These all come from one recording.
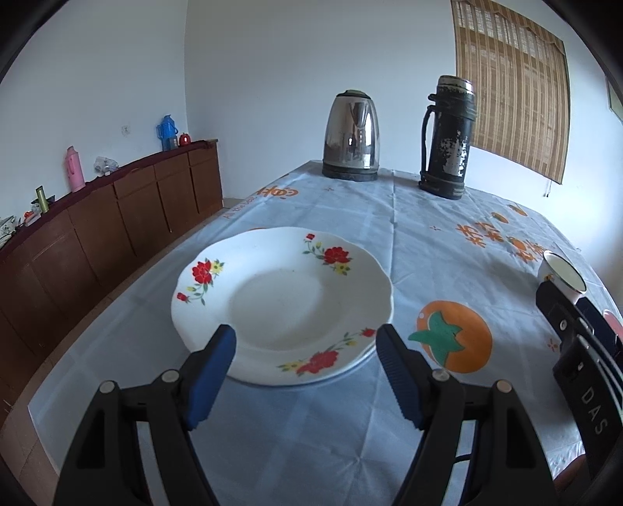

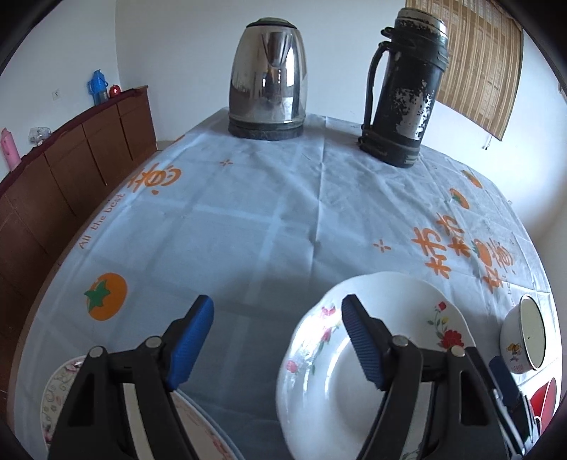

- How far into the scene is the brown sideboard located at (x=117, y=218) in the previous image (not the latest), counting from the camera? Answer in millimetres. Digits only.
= 1320
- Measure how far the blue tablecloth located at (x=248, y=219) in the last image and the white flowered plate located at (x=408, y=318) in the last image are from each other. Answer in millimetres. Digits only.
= 190
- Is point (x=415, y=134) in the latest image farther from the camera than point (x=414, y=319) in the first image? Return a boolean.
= true
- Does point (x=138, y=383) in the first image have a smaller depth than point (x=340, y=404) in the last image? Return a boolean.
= false
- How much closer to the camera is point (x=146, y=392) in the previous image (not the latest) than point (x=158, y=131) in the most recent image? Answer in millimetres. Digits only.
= 1774
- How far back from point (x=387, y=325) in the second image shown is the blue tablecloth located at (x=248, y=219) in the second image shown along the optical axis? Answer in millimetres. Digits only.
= 75
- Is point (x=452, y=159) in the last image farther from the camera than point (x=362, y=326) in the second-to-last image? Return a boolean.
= true
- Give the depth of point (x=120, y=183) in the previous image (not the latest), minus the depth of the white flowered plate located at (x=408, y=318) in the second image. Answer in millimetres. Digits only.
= 1103
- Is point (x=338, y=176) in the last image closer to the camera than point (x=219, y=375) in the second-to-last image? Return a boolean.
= false
